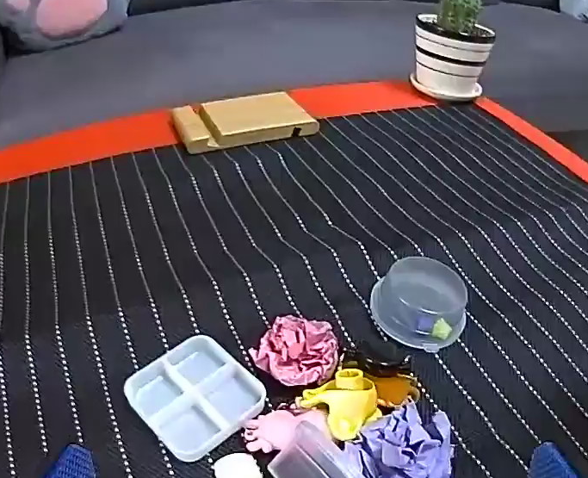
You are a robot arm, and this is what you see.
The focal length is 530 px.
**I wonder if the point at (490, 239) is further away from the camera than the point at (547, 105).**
no

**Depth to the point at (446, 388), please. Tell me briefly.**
The depth is 0.277 metres.

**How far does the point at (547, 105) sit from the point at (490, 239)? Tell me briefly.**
The distance is about 0.756 metres.

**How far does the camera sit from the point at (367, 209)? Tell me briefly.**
About 0.411 metres.

